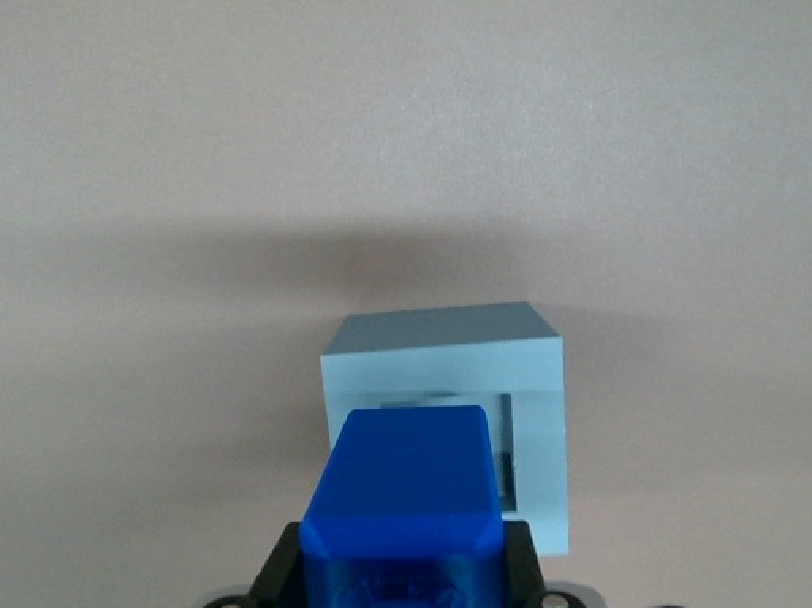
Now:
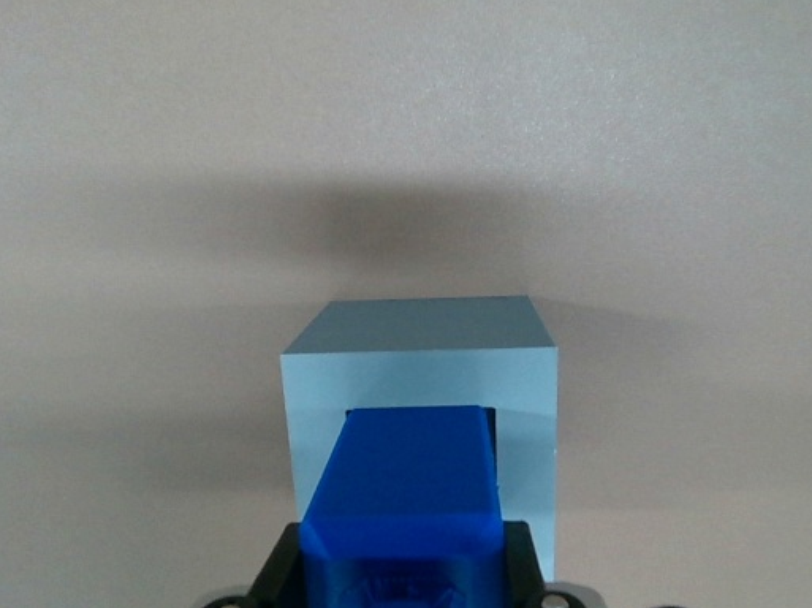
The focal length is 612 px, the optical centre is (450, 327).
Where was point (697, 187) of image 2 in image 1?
[670, 199]
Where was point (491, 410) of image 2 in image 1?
[506, 397]
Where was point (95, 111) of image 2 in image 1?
[131, 153]
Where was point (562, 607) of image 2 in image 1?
on the gripper
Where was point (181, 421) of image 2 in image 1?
[211, 434]
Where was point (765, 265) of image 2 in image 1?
[734, 264]
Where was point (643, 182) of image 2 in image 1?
[623, 196]
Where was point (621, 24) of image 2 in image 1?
[595, 61]
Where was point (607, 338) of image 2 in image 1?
[598, 336]
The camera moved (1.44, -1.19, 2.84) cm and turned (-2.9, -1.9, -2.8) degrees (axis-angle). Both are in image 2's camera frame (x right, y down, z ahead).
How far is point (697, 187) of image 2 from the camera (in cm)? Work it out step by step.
Same point in image 1: (670, 199)
Lens distortion: small
With the camera's turn undone = (670, 199) rotated by (2.9, 1.9, 2.8) degrees = (703, 176)
Parallax in y = 176 - 187 = -11 px
Pixels from centre = 176 - 327 = -151 px
Depth = (focal length × move down - pixels from centre × move ahead) / parallax = (612 × (-1.19) - (-151) × 2.84) / (-11) = (-728.28 - (-428.84)) / (-11) = -299.44 / (-11) = 27.2 cm
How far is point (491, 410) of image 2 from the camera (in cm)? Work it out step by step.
Same point in image 1: (506, 397)
Lens distortion: small
With the camera's turn undone = (506, 397) rotated by (2.9, 1.9, 2.8) degrees = (523, 369)
Parallax in y = 369 - 410 = -41 px
Pixels from centre = 369 - 327 = 42 px
Depth = (focal length × move down - pixels from centre × move ahead) / parallax = (612 × (-1.19) - 42 × 2.84) / (-41) = (-728.28 - 119.28) / (-41) = -847.56 / (-41) = 20.7 cm
